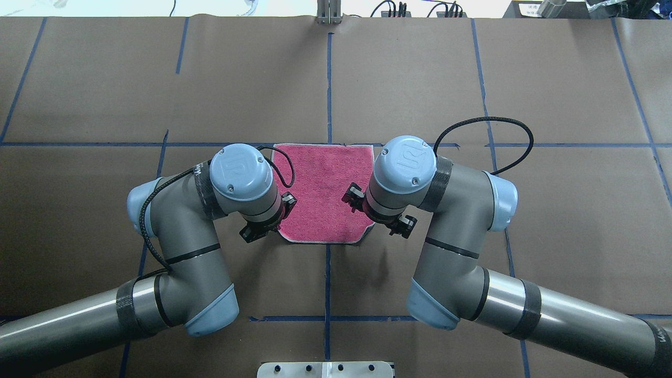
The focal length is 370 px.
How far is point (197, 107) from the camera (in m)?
0.93
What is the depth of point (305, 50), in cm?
99.8
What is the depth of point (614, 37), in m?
1.02
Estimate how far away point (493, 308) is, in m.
0.47
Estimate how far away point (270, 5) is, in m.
1.19
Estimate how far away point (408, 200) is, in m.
0.51
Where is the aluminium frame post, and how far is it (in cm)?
(328, 11), 99.1 cm
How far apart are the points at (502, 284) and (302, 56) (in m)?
0.76
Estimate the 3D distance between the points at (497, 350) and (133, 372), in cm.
71.9
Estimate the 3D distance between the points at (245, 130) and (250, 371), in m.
0.54
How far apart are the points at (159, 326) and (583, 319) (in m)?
0.55
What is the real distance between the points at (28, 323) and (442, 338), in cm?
67.6
